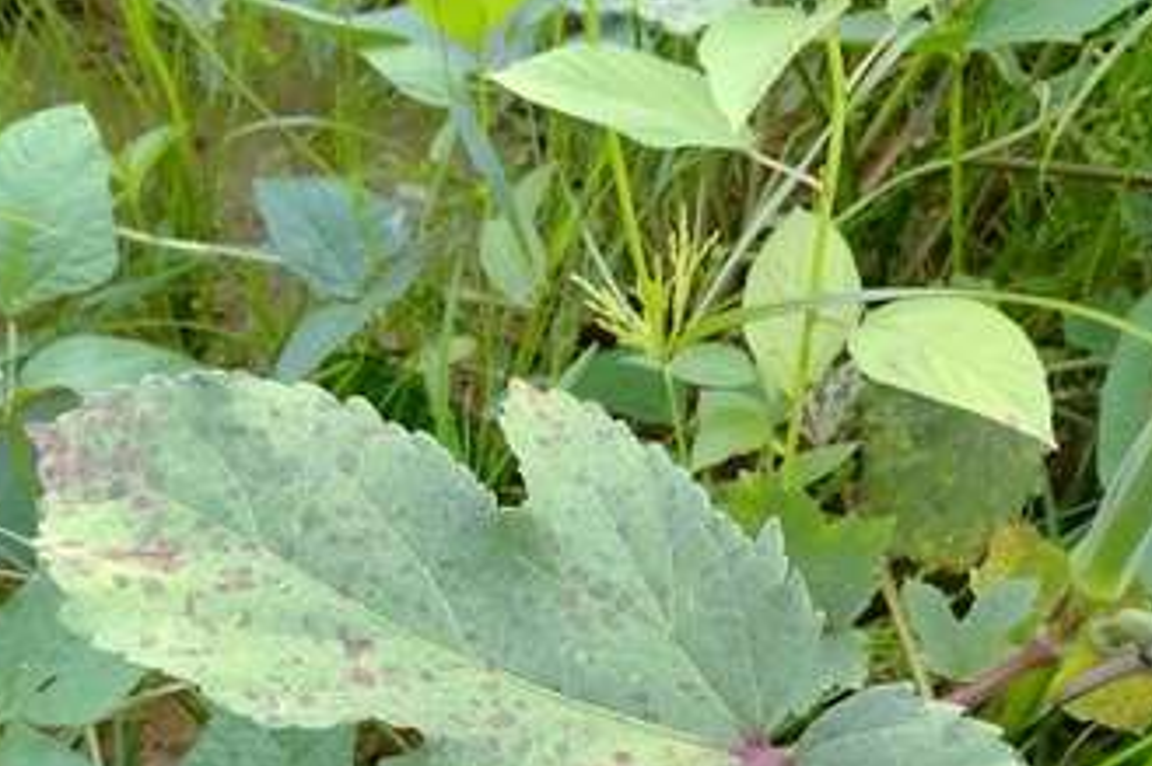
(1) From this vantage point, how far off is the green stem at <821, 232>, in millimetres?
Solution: ~921 mm
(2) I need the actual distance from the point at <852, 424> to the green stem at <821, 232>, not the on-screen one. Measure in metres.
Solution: ~0.13 m
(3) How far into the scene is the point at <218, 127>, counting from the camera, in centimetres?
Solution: ~120 cm
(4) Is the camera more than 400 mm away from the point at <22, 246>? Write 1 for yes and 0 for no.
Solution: 1
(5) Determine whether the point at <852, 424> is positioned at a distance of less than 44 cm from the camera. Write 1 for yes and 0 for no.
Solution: 0
